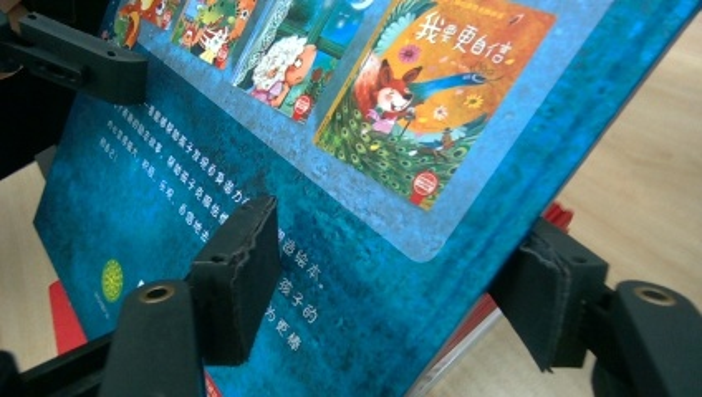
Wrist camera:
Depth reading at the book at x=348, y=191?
88 millimetres

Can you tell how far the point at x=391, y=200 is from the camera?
82 millimetres

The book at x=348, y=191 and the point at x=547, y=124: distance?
44 millimetres

